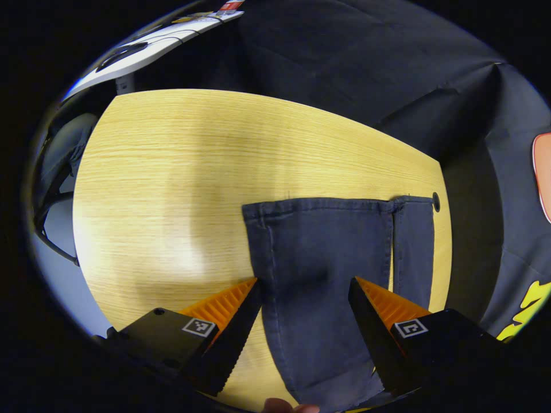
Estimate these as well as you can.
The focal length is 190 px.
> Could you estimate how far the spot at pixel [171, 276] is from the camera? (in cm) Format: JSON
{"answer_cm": 13.0}
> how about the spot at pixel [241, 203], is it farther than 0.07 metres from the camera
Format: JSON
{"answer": true}
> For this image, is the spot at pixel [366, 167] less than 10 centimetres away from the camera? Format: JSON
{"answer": false}
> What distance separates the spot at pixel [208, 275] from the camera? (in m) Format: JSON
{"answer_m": 0.142}
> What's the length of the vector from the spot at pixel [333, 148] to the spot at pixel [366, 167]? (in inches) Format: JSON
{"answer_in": 2.5}
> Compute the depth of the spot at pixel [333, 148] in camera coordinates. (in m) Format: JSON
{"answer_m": 0.219}
